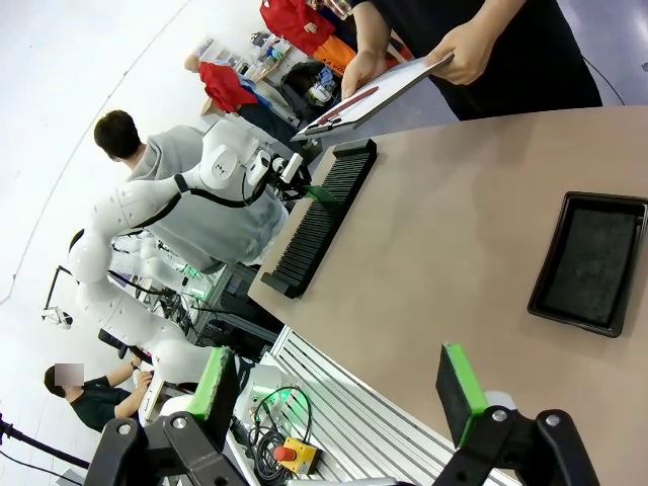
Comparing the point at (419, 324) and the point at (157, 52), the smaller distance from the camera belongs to the point at (419, 324).
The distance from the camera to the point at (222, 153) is 86 centimeters.
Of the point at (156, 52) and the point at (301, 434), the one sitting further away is the point at (156, 52).
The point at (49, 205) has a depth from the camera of 384 centimeters.
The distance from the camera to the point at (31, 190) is 366 centimeters.
